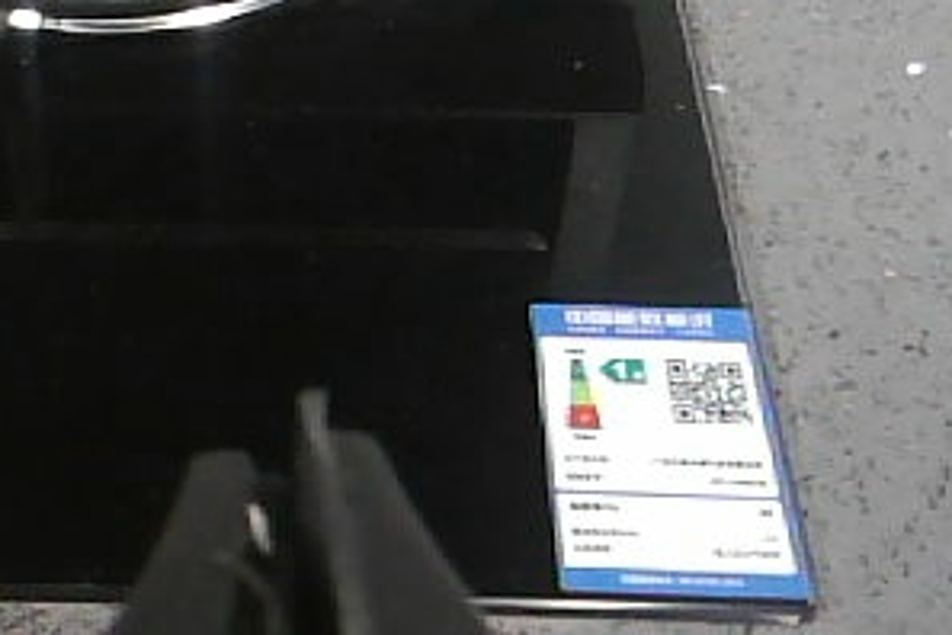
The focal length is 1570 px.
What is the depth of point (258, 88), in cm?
38.6
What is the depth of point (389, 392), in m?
0.324
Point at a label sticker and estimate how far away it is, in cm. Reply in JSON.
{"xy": [671, 492], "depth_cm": 30.7}
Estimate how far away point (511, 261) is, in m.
0.347
